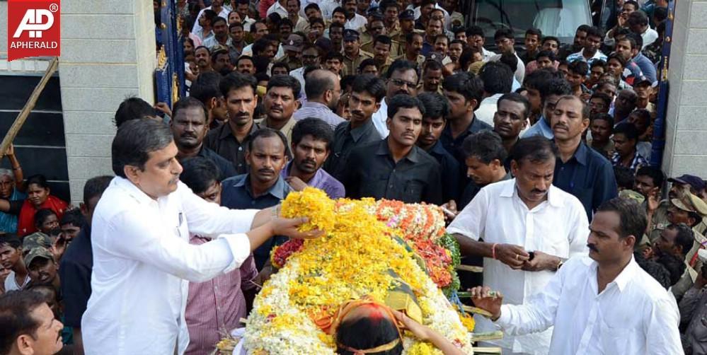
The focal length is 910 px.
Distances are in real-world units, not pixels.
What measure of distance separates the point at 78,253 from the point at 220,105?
382 cm

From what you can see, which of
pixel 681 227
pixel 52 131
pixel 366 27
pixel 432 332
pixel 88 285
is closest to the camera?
pixel 432 332

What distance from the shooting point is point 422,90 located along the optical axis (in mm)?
10141

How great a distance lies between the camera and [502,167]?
6.35m

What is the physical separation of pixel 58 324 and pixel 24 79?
528 cm

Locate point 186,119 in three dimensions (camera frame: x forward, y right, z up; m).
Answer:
(7.11, -1.31, 0.45)

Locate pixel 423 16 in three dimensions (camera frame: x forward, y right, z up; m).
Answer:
(15.45, 1.19, 2.74)

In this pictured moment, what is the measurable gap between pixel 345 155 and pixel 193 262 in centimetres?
334

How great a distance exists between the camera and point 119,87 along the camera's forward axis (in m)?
8.55

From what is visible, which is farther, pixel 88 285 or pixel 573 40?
pixel 573 40

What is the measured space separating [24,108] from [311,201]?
194 inches

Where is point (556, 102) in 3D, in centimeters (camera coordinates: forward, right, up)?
(767, 172, 64)

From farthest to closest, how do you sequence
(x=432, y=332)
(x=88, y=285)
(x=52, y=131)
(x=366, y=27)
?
1. (x=366, y=27)
2. (x=52, y=131)
3. (x=88, y=285)
4. (x=432, y=332)

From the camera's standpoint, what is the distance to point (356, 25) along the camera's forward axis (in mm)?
15531

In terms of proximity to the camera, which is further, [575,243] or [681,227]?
[681,227]

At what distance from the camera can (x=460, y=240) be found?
577 cm

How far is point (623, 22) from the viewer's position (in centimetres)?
1608

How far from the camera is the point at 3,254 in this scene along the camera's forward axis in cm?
740

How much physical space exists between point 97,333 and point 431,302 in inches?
66.5

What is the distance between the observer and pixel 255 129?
7.80m

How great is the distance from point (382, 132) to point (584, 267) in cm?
368

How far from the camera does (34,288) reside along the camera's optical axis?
6.74m

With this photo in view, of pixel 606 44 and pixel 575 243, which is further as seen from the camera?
pixel 606 44
